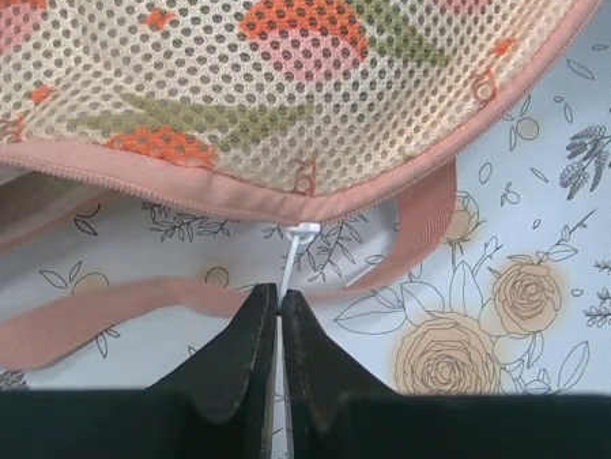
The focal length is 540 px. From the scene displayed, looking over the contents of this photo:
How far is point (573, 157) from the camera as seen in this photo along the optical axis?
0.21m

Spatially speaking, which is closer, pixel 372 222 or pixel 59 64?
pixel 59 64

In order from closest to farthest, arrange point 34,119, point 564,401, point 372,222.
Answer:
1. point 564,401
2. point 34,119
3. point 372,222

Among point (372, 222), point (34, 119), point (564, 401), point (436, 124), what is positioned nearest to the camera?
point (564, 401)

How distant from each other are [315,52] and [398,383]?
12.0 centimetres

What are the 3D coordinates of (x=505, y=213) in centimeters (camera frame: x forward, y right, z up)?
(20.4, 7.5, 0.6)

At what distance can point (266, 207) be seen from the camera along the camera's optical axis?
0.412 feet

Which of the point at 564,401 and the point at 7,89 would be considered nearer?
the point at 564,401

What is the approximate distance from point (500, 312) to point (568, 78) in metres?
0.10

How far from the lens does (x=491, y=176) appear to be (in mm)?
205

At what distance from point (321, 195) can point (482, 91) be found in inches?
1.83

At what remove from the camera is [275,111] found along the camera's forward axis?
12.1 cm

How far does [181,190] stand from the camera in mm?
116

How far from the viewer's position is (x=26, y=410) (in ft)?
0.11

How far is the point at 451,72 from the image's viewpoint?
13.3 centimetres

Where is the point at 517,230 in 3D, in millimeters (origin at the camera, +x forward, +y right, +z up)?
(204, 80, -1)

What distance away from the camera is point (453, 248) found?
0.20 meters

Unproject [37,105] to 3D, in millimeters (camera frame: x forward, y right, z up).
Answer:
(113, -58, 27)

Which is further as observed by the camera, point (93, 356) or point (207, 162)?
point (93, 356)

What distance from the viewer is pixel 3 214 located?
0.552 ft

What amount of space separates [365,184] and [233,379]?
65mm

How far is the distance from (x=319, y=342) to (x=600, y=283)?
0.15 metres

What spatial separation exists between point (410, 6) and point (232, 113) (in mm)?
51
